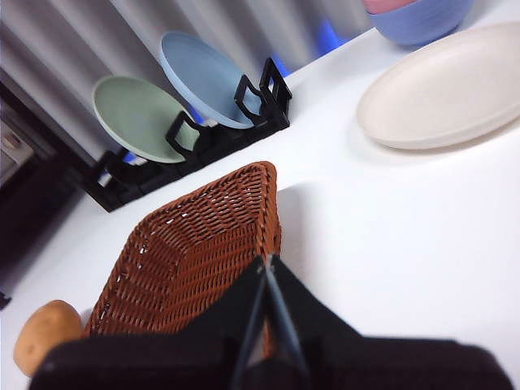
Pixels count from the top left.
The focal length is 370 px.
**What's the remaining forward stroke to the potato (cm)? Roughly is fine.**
20

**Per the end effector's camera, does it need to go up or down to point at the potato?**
down

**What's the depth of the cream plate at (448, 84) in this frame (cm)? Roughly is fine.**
42

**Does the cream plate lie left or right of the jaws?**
right

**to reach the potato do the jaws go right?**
nope

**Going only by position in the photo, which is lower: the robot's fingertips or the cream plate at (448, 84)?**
the robot's fingertips

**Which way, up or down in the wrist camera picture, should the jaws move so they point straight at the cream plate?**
up

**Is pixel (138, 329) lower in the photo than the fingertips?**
yep

